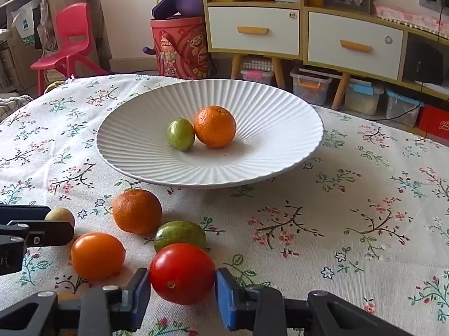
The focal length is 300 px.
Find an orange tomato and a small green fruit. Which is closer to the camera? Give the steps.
Orange tomato: at (97, 252), depth ≈ 18.5 cm
Small green fruit: at (180, 134), depth ≈ 28.1 cm
Comparison: 18.5 < 28.1
Closer to the camera: orange tomato
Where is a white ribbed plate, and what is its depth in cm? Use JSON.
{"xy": [279, 129], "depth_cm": 27.4}
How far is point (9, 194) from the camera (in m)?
0.281
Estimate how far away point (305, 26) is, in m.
0.859
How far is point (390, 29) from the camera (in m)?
0.696
